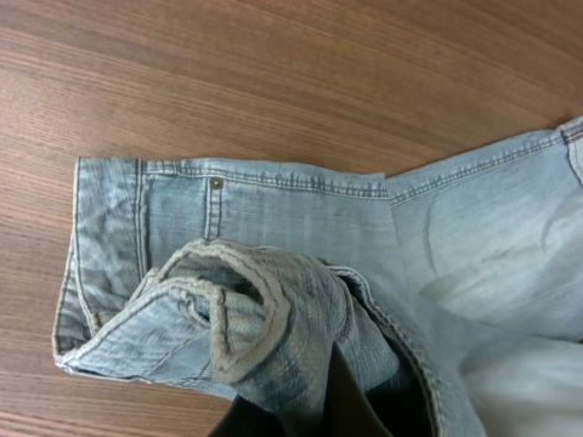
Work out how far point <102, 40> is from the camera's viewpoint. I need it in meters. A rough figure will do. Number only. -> 0.29
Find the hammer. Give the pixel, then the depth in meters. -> Hammer not found.
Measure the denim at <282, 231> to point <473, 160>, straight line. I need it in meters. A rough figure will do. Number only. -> 0.19
